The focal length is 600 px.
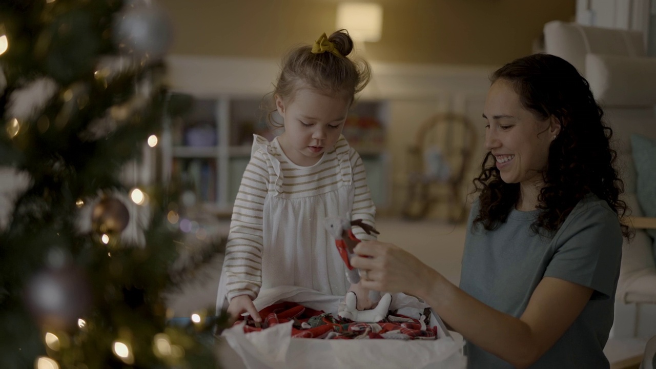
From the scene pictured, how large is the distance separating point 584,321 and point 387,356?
45 cm

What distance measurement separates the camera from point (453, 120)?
17.8 feet

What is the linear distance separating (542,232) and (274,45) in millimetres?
4393

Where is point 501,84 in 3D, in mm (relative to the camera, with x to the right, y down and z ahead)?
(333, -192, 1142)

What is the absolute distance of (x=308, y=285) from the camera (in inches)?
49.1

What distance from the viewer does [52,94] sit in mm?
533

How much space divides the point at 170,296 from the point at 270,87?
436 centimetres

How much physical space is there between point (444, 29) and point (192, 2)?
7.51 ft

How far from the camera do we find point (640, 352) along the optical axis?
1.87 metres

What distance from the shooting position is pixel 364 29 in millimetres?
5109

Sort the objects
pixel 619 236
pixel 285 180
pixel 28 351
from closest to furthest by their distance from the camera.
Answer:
pixel 28 351 < pixel 619 236 < pixel 285 180

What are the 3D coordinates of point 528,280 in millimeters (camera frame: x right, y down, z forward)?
(378, 181, 1125)

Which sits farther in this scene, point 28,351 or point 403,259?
point 403,259

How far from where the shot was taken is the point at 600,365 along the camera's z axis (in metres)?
1.12

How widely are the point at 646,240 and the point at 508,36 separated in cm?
400

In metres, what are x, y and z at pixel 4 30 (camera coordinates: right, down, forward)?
(-0.27, -0.13, 0.50)

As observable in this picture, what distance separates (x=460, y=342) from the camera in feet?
2.81

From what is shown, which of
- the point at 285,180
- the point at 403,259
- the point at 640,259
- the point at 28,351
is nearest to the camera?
the point at 28,351

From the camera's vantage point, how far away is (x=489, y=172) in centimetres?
135

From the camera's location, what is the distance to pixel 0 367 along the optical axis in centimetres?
48

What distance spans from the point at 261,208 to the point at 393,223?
4.14 m

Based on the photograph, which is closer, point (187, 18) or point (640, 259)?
point (640, 259)

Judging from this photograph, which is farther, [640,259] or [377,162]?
[377,162]
